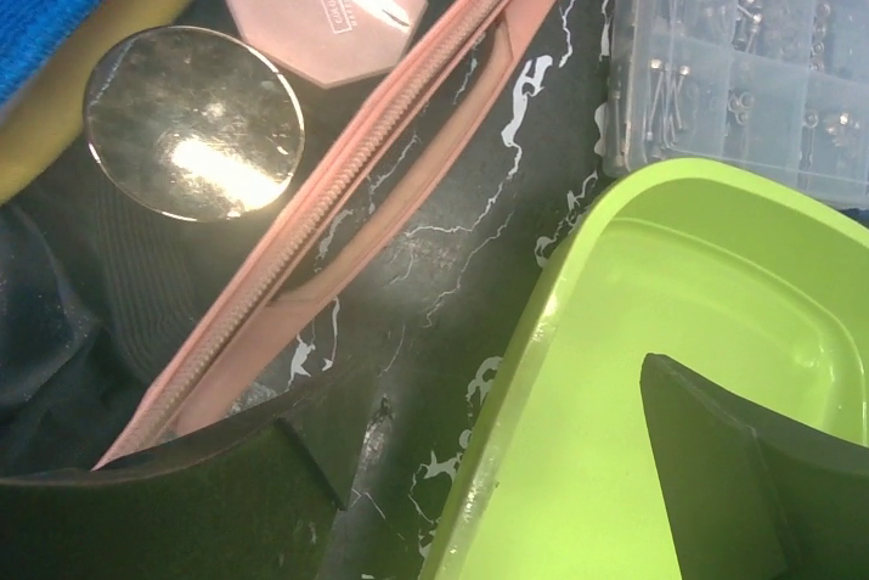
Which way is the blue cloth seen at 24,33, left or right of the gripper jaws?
left
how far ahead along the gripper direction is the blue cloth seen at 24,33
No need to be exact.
approx. 0.04 m
